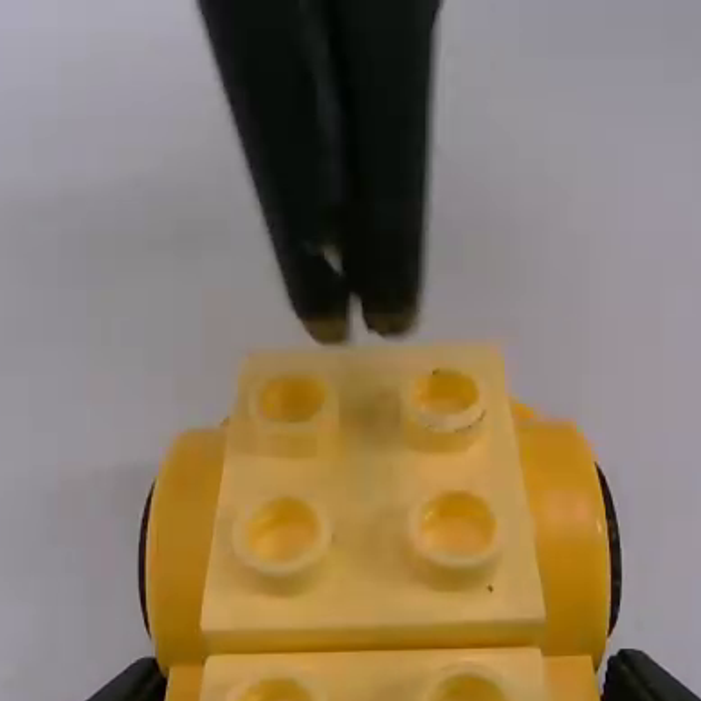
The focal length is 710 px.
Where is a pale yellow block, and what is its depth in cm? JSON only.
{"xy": [388, 431], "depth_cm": 7.3}
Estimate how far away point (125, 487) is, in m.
0.126
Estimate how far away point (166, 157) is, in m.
0.188
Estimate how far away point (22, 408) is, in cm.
13.7
